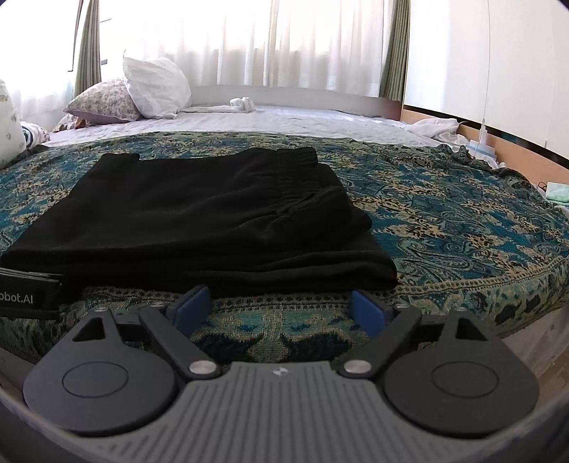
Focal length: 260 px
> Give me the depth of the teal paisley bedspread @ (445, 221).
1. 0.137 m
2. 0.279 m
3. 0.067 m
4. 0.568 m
2
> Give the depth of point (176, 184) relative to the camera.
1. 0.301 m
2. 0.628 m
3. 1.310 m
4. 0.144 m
1
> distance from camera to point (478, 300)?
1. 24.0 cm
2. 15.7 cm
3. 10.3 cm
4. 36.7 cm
2
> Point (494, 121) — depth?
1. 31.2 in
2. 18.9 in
1
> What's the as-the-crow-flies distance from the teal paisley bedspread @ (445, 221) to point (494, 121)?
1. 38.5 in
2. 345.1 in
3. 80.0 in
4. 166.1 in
1
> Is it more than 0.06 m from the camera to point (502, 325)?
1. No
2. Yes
2
